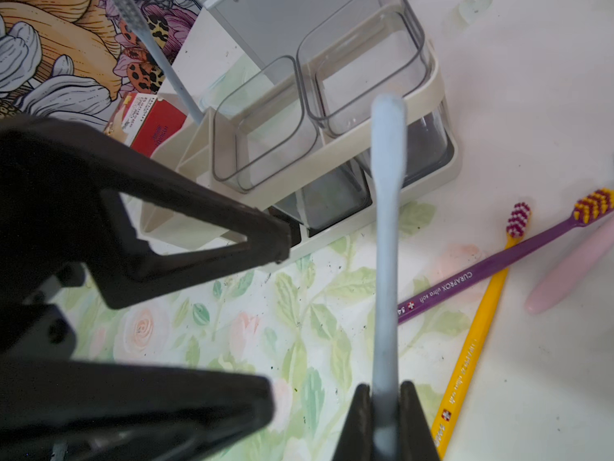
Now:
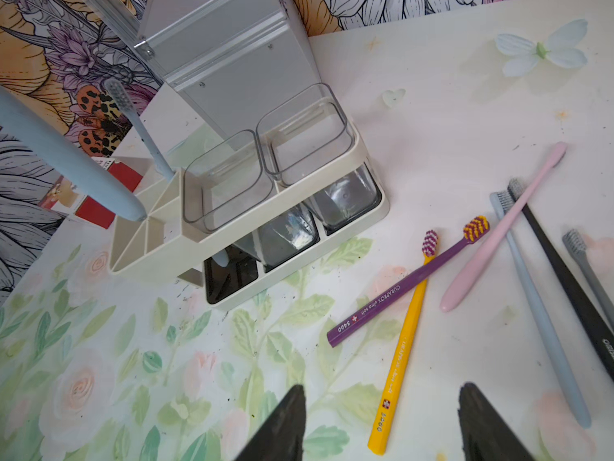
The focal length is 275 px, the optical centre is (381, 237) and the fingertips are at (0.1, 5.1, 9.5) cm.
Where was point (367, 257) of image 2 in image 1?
[428, 228]
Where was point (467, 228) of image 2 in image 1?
[581, 205]
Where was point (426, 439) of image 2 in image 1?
out of view
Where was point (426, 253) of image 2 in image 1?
[512, 234]
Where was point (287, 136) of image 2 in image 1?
[336, 65]
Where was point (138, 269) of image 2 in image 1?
[171, 231]
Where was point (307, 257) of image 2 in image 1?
[356, 222]
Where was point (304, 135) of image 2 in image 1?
[358, 63]
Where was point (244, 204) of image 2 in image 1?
[284, 159]
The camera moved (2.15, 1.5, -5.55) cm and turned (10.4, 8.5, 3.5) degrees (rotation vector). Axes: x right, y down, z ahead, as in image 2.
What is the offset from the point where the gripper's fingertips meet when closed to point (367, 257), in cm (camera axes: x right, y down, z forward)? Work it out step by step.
Match in image 1: (428, 228)
Lens distortion: small
Without the rotation = (428, 228) rotated by (-10.4, -8.5, -3.5) degrees = (388, 276)
Shift in x = 388 - 367 = 21 px
Pixels from centre = 388 - 381 = 7 px
Depth = (focal length · move right - pixels from centre · move ahead) / shift = (275 · 2.15 - 7 · (-5.55)) / 21 = (591.25 - (-38.85)) / 21 = 630.1 / 21 = 30.0 cm
Right of the camera ≈ -1.6 cm
Down from the camera ≈ 2.0 cm
From the fingertips = (right, down, depth) - fingertips = (-1.6, 2.0, 30.0) - (0.1, 5.1, 9.5) = (-1.7, -3.1, 20.5) cm
If I closed now, would that point be between the fingertips? no
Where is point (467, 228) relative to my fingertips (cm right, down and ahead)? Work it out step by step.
Match in image 1: (581, 205)
Lens distortion: small
Without the rotation = (581, 205) rotated by (-10.4, -8.5, -3.5) degrees = (522, 246)
Shift in x = 522 - 467 = 55 px
Pixels from centre = 522 - 381 = 141 px
Depth = (focal length · move right - pixels from centre · move ahead) / shift = (275 · 2.15 - 141 · (-5.55)) / 55 = (591.25 - (-782.55)) / 55 = 1373.8 / 55 = 25.0 cm
Right of the camera = (x - centre x) · depth / focal length = (467 - 381) · 25.0 / 275 = 7.8 cm
Down from the camera = (y - centre y) · depth / focal length = (228 - 237) · 25.0 / 275 = -0.8 cm
From the fingertips = (right, down, depth) - fingertips = (7.8, -0.8, 25.0) - (0.1, 5.1, 9.5) = (7.7, -5.9, 15.5) cm
If I closed now, would that point be between the fingertips? no
